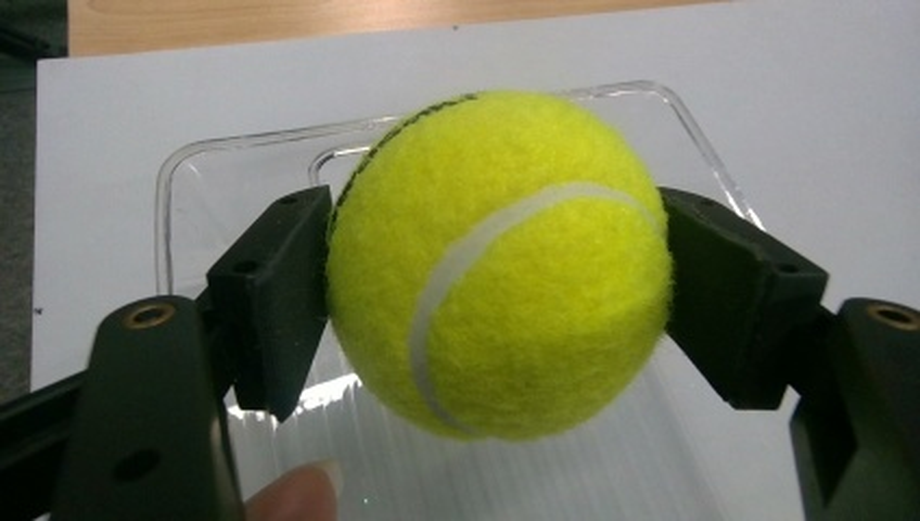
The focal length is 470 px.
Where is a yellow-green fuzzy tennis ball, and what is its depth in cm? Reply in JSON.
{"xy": [500, 259], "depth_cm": 7.4}
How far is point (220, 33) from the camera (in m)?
0.26
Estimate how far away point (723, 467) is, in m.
0.18
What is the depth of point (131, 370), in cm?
6.2
